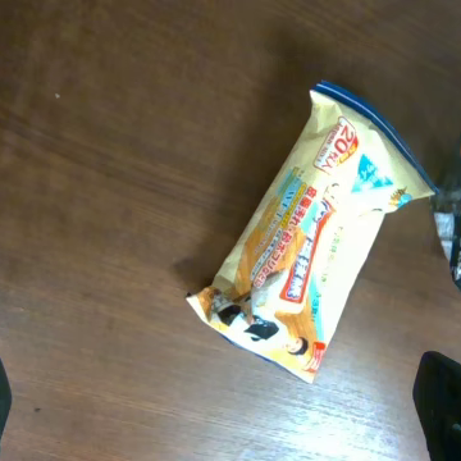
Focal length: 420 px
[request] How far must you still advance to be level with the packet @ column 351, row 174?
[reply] 22.4 centimeters
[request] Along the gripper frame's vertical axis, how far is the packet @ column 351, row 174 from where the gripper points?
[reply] down 2.6 centimeters
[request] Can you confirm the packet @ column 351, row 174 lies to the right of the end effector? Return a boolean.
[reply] true
